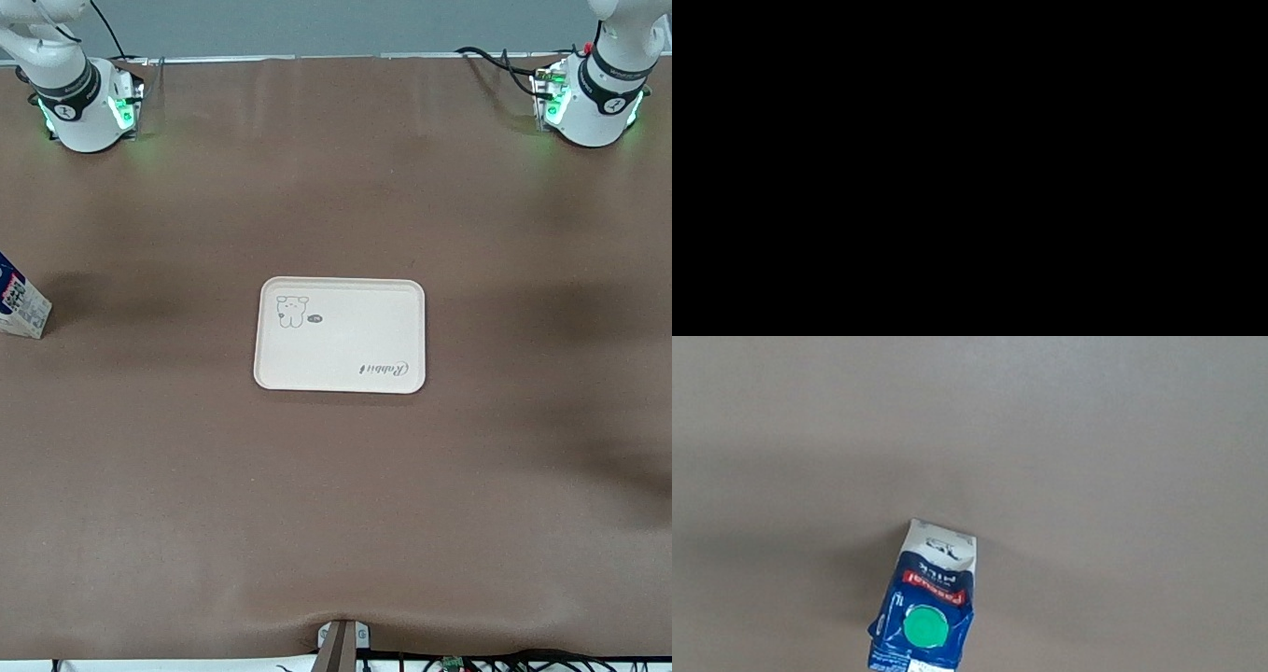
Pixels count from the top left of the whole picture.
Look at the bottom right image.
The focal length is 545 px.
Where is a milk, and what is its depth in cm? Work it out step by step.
Position in the image: (924, 619)
Endpoints: (886, 591), (972, 618)
Size in pixels = √((972 - 886)² + (618 - 591)²) = 90 px
Actual size ≈ 7.3 cm
Depth = focal length · actual size / size in pixels = 545 · 7.3 / 90 = 44.2 cm
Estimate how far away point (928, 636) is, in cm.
41.8
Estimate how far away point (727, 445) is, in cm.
59.4
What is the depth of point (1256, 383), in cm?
55.5
